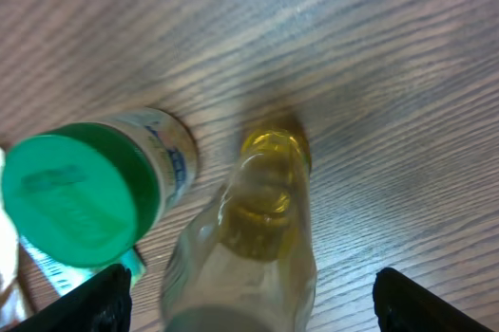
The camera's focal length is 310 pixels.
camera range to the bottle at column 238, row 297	7 centimeters
